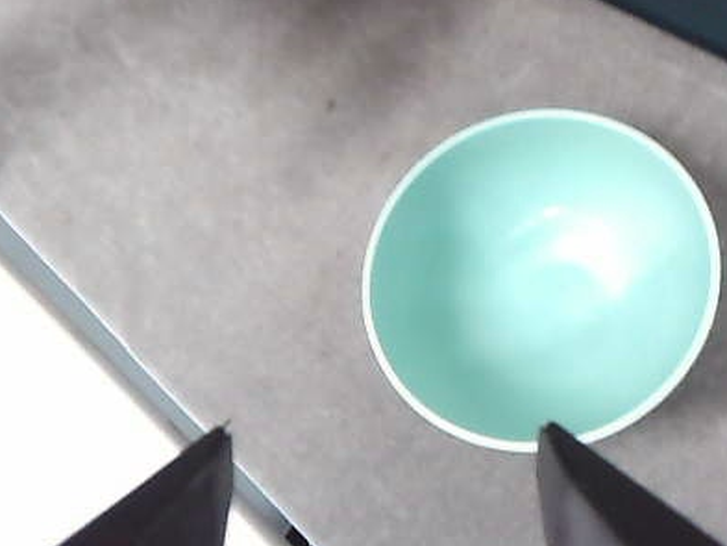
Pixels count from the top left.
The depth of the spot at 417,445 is 0.334 meters.
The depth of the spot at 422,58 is 0.390 meters.
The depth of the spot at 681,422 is 0.299 meters.
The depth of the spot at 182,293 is 0.402 meters.
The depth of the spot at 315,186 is 0.392 meters.
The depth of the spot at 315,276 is 0.377 meters.
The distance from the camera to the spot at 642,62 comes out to 0.346 meters.
